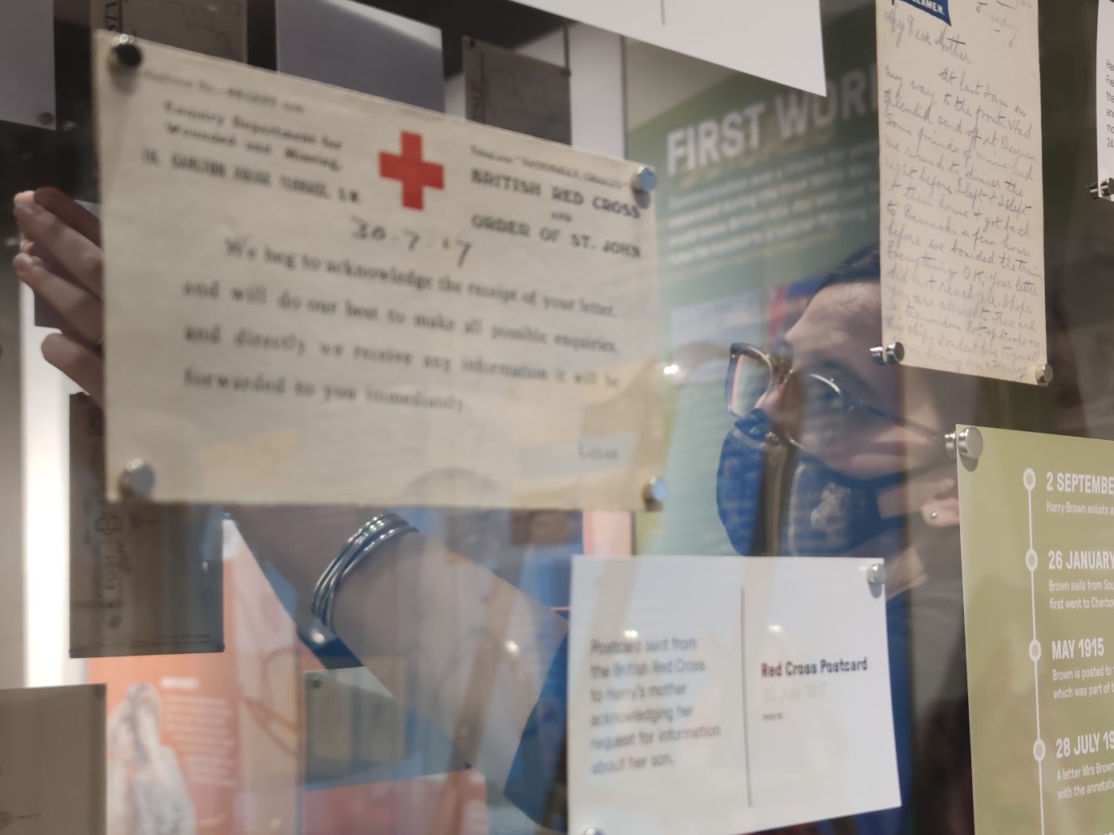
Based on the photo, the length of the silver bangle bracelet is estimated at 2.5 in.
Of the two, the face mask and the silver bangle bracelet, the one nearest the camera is the silver bangle bracelet.
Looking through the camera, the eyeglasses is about 38.0 in away.
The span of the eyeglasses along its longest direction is 5.3 in.
